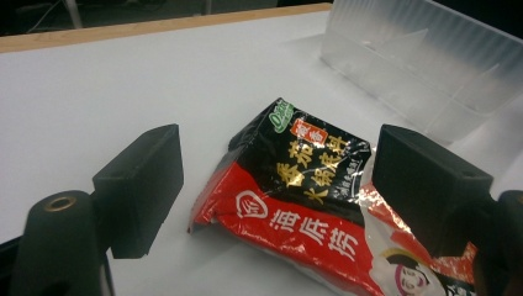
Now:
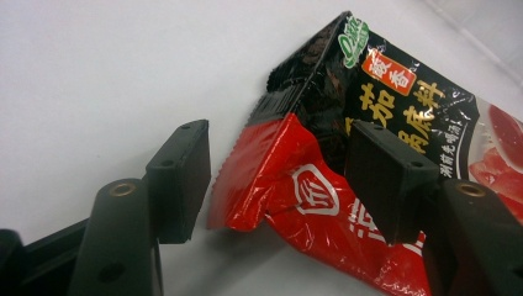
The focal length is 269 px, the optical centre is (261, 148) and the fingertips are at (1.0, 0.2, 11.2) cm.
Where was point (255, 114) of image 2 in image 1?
[219, 165]
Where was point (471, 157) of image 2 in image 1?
[362, 181]
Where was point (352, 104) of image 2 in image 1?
[282, 154]
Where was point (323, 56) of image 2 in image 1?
[258, 128]
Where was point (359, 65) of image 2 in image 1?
[288, 130]
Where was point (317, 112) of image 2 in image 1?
[254, 161]
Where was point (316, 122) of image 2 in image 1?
[253, 166]
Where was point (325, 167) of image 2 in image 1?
[260, 192]
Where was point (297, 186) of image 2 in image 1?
[239, 203]
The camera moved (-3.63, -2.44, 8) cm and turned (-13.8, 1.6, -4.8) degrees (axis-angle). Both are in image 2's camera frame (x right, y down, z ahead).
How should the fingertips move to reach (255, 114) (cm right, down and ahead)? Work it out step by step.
In image 1: (219, 165)
Lens distortion: small
Without the rotation = (219, 165) rotated by (13.8, -1.6, 4.8) degrees = (212, 96)
Disparity in x = 212 - 255 = -43 px
Pixels from centre = 212 - 261 = -49 px
Depth = (focal length * move right - pixels from centre * move ahead) / disparity = (269 * (-3.63) - (-49) * 8) / (-43) = (-976.47 - (-392)) / (-43) = -584.47 / (-43) = 13.6 cm
Right of the camera = (x - centre x) * depth / focal length = (255 - 261) * 13.6 / 269 = -0.3 cm
Down from the camera = (y - centre y) * depth / focal length = (114 - 148) * 13.6 / 269 = -1.7 cm
Offset = (right, down, depth) - fingertips = (-0.3, -1.7, 13.6) - (1.0, 0.2, 11.2) = (-1.3, -1.9, 2.4) cm
Between the fingers? no
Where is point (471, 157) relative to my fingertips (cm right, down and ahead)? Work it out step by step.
In image 1: (362, 181)
Lens distortion: small
Without the rotation = (362, 181) rotated by (13.8, -1.6, 4.8) degrees = (353, 124)
Disparity in x = 353 - 471 = -118 px
Pixels from centre = 353 - 261 = 92 px
Depth = (focal length * move right - pixels from centre * move ahead) / disparity = (269 * (-3.63) - 92 * 8) / (-118) = (-976.47 - 736) / (-118) = -1712.47 / (-118) = 14.5 cm
Right of the camera: about 11.5 cm
Down from the camera: about 0.5 cm
Offset = (right, down, depth) - fingertips = (11.5, 0.5, 14.5) - (1.0, 0.2, 11.2) = (10.5, 0.3, 3.3) cm
Between the fingers? no
